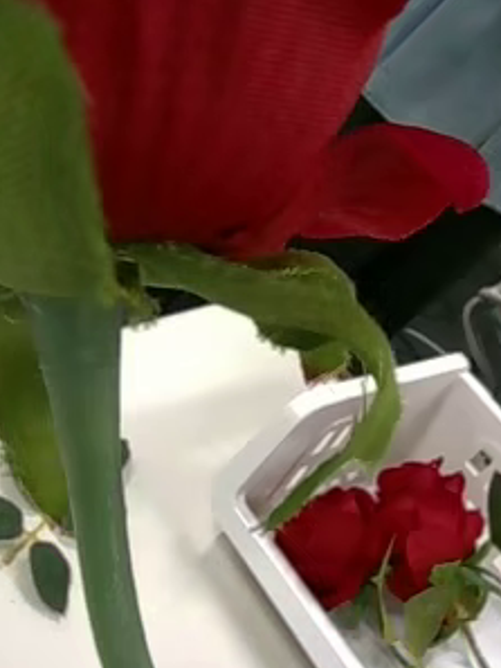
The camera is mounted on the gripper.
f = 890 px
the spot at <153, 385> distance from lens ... 72 centimeters
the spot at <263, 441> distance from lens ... 62 centimeters
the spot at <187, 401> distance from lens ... 73 centimeters
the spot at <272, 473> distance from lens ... 64 centimeters
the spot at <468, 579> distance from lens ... 64 centimeters
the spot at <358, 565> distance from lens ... 60 centimeters
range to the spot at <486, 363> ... 178 centimeters
